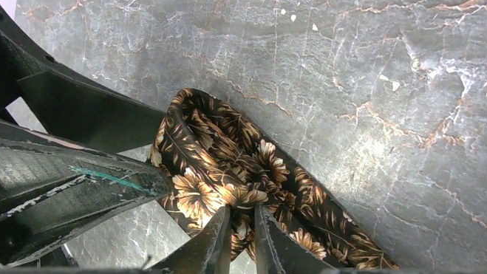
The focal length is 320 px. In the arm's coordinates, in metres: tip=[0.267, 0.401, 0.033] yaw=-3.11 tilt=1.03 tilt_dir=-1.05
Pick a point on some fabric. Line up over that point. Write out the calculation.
Fabric: at (225, 164)
Going straight down, the gripper lands at: (271, 207)
Error right in the picture: about -0.003 m
Error up in the picture: about 0.022 m
Picture right, in the arm's axes = (cos(yaw), sin(yaw)) = (cos(-3.11), sin(-3.11)) = (-1.000, -0.032)
Picture up, in the arm's axes = (-sin(yaw), cos(yaw)) = (0.032, -1.000)
Move = error right * picture right + error up * picture up = -0.003 * (-1.000, -0.032) + 0.022 * (0.032, -1.000) = (0.004, -0.022) m
Target = tip + move = (0.267, 0.401) + (0.004, -0.022) = (0.271, 0.379) m
Length of the move = sqrt(0.004^2 + (-0.022)^2) = 0.022 m
Lined up already (within 0.02 m)? 0.022 >= 0.02, so no
